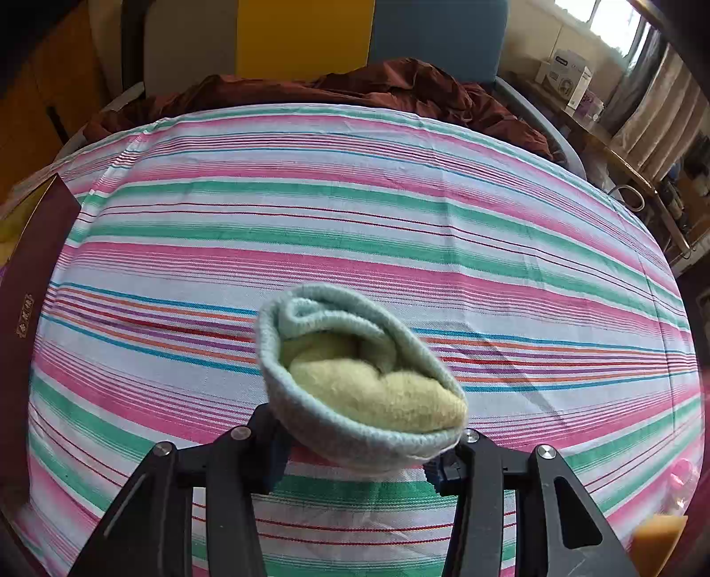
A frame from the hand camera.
The rolled sock at [360, 382] or the striped tabletop at [355, 200]: which one is farther away from the camera? The striped tabletop.
How far from the camera would you say the spot at pixel [188, 222] is? No need to be exact. 6 in.
Of the spot at pixel [153, 229] and the spot at pixel [415, 539], which lies nearer to the camera? The spot at pixel [415, 539].
Say the depth of the spot at pixel [259, 382]. No need to be exact. 5 in.
The spot at pixel [298, 518] is how far from the camera? No need to be exact. 4 in.
What is the distance between the camera and the spot at pixel [328, 484]? No need to be exact. 4 in.
How far back from the lens is the spot at pixel [540, 487]? No need to be exact. 2 in.
